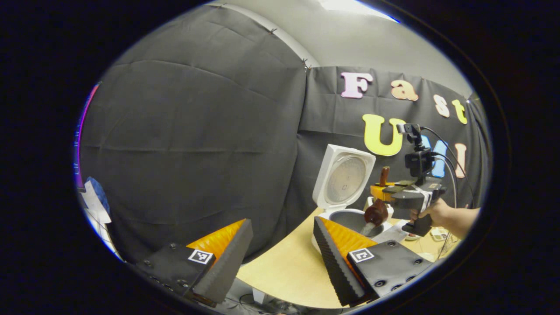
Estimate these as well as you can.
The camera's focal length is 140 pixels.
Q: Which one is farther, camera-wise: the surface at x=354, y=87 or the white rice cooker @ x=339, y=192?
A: The surface at x=354, y=87 is deeper.
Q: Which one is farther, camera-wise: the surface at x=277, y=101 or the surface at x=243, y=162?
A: The surface at x=277, y=101 is deeper.
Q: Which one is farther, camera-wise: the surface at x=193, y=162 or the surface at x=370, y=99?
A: The surface at x=370, y=99 is deeper.
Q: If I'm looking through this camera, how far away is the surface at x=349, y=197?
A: Close to 54.7 cm.
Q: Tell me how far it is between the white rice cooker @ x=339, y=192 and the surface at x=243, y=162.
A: Close to 52.7 cm.
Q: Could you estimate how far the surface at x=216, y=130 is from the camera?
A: The depth is 59.1 cm.
